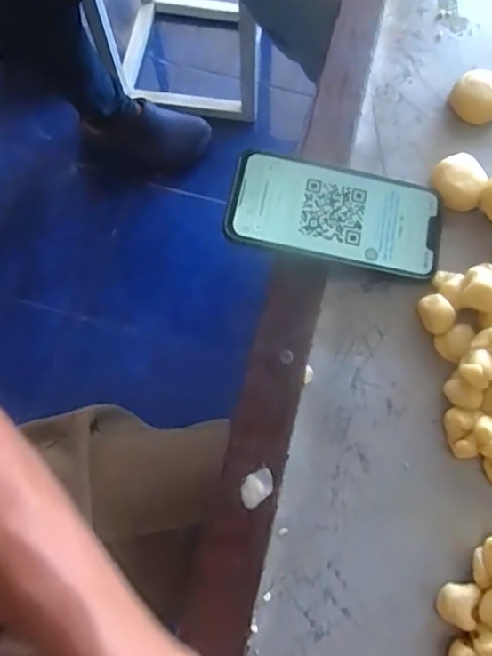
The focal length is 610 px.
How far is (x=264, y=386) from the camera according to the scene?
1.269ft

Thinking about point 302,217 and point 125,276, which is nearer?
point 302,217

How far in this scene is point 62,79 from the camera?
3.230 ft

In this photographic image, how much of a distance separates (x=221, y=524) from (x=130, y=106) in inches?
36.87

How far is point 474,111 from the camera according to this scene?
1.438ft

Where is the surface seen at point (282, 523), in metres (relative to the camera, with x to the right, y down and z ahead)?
(0.022, 0.112, 0.373)

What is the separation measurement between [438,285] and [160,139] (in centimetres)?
87.7

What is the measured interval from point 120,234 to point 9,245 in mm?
209

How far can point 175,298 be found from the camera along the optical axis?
1132 mm

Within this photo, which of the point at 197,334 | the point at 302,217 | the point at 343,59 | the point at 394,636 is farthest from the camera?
the point at 197,334

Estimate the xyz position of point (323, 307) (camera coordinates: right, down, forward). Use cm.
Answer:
(5.2, -1.5, 40.4)

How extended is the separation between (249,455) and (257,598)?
76mm

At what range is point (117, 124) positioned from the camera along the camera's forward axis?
113.8 centimetres

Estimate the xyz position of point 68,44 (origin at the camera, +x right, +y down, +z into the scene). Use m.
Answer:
(-0.266, -0.425, 0.887)

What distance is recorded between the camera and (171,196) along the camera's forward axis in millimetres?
1180

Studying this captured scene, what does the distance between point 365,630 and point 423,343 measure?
16.9cm

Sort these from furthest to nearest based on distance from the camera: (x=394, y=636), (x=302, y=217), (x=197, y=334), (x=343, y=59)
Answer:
(x=197, y=334) > (x=343, y=59) > (x=302, y=217) > (x=394, y=636)

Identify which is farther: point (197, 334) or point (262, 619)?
point (197, 334)

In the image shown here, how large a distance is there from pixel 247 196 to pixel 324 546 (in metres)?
0.222

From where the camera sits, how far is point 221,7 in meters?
1.265

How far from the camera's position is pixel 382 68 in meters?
0.456

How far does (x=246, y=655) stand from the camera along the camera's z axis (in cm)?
35.6

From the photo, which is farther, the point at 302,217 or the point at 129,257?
the point at 129,257
